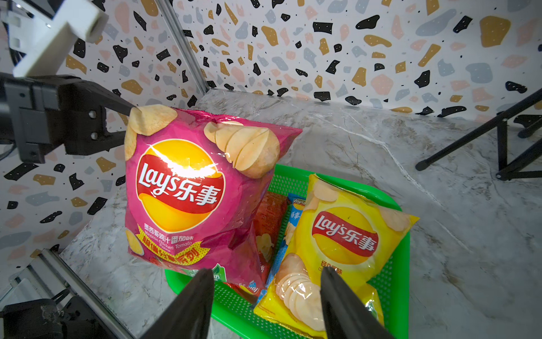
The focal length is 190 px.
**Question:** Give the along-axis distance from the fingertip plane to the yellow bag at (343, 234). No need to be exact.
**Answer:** About 13 cm

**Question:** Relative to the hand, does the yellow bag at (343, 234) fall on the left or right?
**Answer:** Right

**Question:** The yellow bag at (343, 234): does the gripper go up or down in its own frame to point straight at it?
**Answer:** Down

